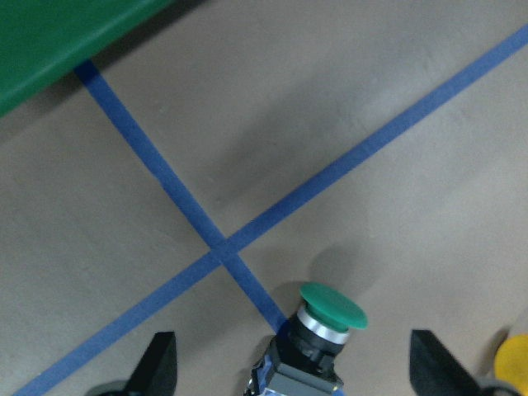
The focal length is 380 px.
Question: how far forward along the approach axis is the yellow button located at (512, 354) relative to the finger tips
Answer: 6.0cm

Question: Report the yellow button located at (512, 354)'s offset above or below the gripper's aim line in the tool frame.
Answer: down: 4.1cm

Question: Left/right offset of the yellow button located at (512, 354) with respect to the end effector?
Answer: right: 13.4cm

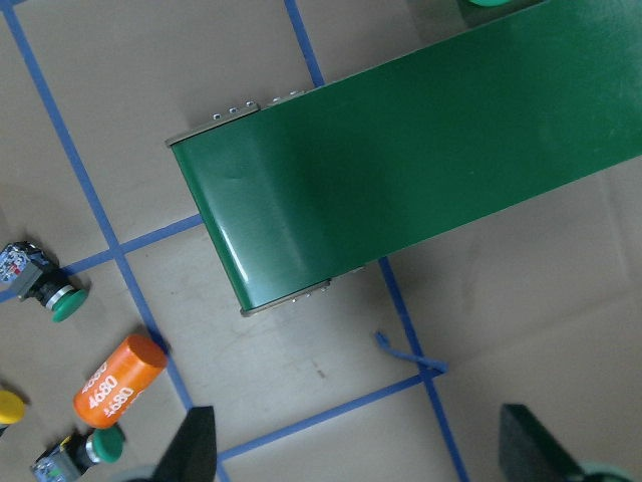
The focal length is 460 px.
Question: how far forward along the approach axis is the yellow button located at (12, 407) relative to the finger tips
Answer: 27.9cm

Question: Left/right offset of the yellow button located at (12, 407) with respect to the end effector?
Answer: left: 31.7cm

